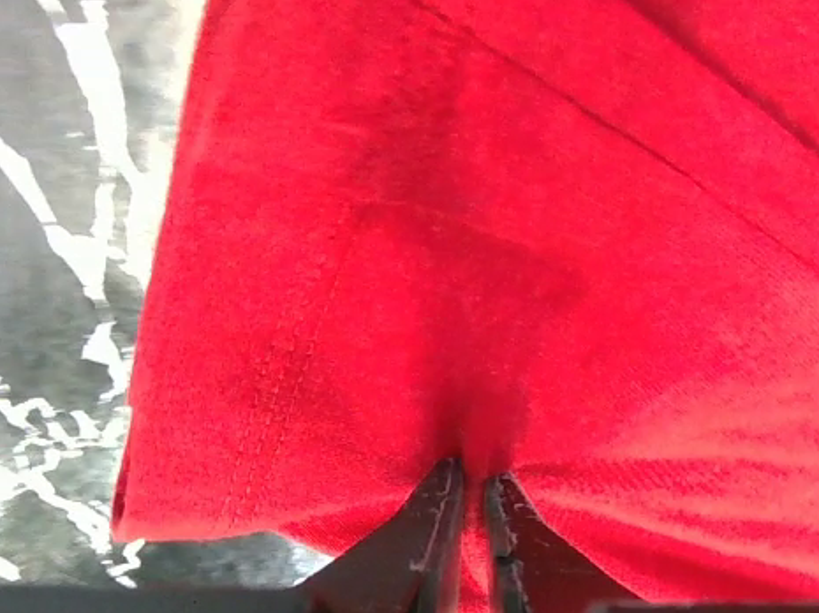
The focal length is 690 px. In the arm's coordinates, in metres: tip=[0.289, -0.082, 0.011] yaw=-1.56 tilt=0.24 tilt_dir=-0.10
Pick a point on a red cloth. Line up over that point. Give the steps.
Red cloth: pixel (654, 238)
Spot straight below the gripper: (469, 483)
Offset right in the picture ≈ 0.032 m
Offset up in the picture ≈ 0.057 m
Picture right, in the arm's axes = (cos(yaw), sin(yaw)) = (cos(-1.56), sin(-1.56)) = (0.011, -1.000)
Picture up, in the arm's axes = (-sin(yaw), cos(yaw)) = (1.000, 0.011)
Move = offset right · picture right + offset up · picture up = 0.032 · (0.011, -1.000) + 0.057 · (1.000, 0.011) = (0.057, -0.031) m
New position = tip + move = (0.289, -0.082) + (0.057, -0.031) = (0.346, -0.113) m
Distance to move = √(0.057² + (-0.031)²) = 0.065 m
Already lined up (within 0.02 m)? 0.065 ≥ 0.02, so no
